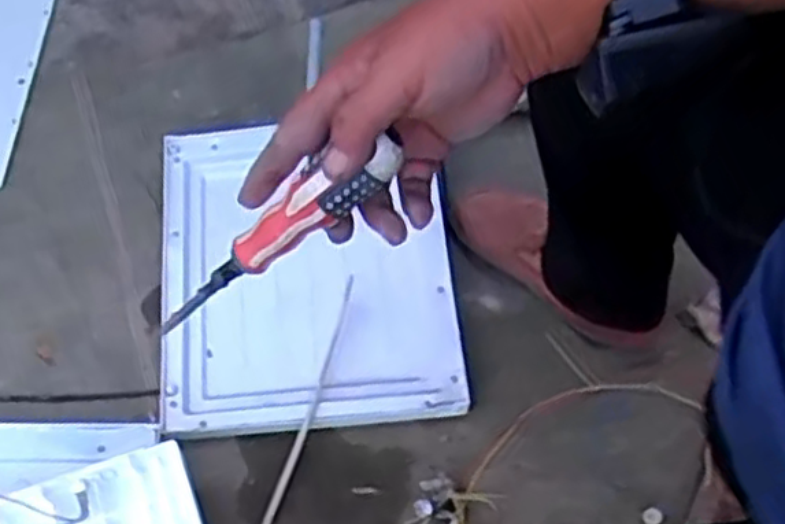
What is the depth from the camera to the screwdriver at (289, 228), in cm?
48.8
